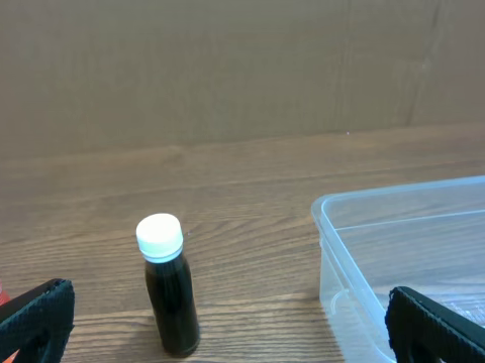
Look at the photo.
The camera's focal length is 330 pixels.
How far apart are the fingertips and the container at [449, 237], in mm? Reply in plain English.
I estimate 265 millimeters.
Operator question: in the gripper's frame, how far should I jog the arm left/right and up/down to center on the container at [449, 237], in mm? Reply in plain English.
The alignment correction needed for the container at [449, 237] in the tool frame is 189 millimeters to the right and 94 millimeters down.
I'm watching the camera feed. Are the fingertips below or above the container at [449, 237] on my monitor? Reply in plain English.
The fingertips appear below the container at [449, 237] in the image.
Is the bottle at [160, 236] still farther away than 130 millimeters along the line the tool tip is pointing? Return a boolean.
False
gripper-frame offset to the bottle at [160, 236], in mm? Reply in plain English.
The TCP reaches the bottle at [160, 236] after a tool-frame translation of 43 millimeters to the left, 50 millimeters down and 101 millimeters forward.
